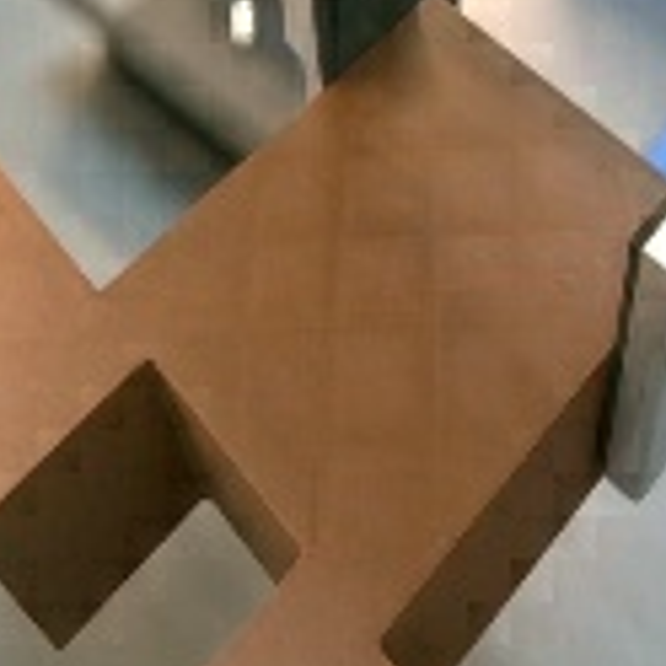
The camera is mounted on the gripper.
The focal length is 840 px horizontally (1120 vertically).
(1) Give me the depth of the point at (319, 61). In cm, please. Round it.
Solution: I'd estimate 15 centimeters.
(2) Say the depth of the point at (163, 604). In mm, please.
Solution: I'd say 212 millimeters.
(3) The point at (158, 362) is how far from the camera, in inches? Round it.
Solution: Depth: 5 inches.
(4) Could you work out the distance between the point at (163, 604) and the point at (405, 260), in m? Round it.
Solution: approx 0.11 meters
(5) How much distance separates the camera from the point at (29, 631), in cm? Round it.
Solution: Estimated at 21 centimeters.
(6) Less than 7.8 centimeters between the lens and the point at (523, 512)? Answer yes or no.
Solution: no
